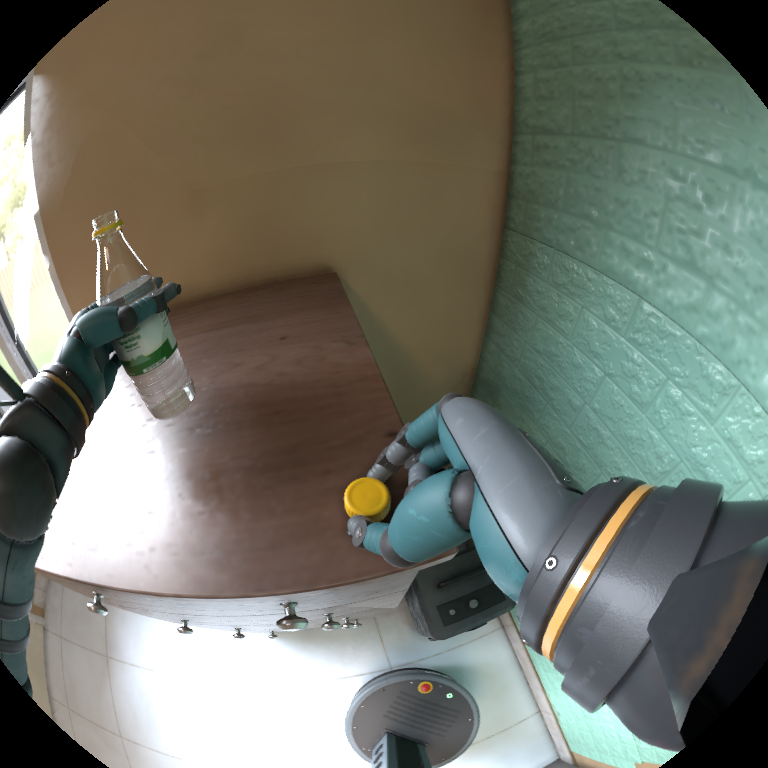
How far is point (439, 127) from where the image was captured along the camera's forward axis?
1.289 feet

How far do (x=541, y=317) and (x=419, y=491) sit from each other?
0.580 meters

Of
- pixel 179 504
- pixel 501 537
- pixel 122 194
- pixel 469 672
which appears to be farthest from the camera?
pixel 469 672

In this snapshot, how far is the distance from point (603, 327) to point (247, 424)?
0.548m

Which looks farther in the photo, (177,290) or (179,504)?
(177,290)

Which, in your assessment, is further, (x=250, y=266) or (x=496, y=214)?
(x=496, y=214)

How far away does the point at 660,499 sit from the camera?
39mm

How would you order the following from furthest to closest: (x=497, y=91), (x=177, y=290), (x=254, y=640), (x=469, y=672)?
(x=254, y=640)
(x=469, y=672)
(x=497, y=91)
(x=177, y=290)

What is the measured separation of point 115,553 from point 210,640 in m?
1.265

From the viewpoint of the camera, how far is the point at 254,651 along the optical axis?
0.720m

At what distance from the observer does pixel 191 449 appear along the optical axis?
21.7 cm

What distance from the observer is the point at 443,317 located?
2.318ft

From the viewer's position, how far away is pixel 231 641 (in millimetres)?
734

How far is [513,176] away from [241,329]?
0.641 m

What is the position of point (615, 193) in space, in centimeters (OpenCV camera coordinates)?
(36.7, -30.2, 27.1)

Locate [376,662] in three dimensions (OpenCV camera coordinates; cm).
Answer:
(-3.0, 109.5, 73.7)

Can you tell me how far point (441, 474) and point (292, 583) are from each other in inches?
5.07

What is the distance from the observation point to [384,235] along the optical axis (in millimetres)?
530

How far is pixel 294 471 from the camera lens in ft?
0.680

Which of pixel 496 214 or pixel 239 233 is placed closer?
pixel 239 233

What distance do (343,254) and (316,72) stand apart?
38.8 centimetres

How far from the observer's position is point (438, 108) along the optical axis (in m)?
0.363

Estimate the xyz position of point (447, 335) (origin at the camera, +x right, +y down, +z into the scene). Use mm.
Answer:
(172, -131, 749)
